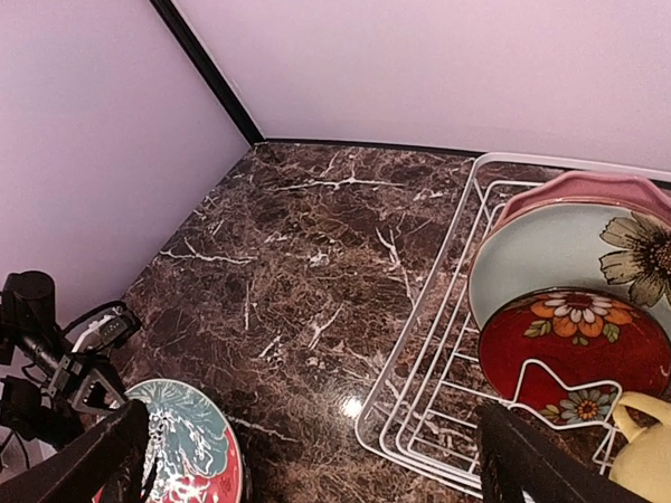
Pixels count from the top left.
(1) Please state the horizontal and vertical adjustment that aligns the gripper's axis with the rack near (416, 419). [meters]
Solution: Shift 0.100 m right and 0.220 m down.
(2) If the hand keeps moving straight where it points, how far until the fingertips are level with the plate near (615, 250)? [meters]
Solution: Around 0.112 m to go.
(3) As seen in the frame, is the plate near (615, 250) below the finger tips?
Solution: No.
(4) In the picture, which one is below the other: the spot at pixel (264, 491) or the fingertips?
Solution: The spot at pixel (264, 491) appears below the fingertips in the picture.
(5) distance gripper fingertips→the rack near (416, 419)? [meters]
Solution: I'd put it at 0.293 m.
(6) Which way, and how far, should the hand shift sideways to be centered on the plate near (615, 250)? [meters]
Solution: Approximately 0.197 m right.
